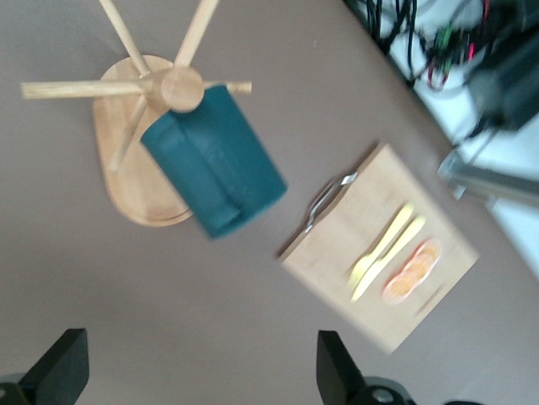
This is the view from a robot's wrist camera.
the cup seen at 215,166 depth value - 10 inches.
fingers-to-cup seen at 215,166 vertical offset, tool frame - Up by 3 inches.
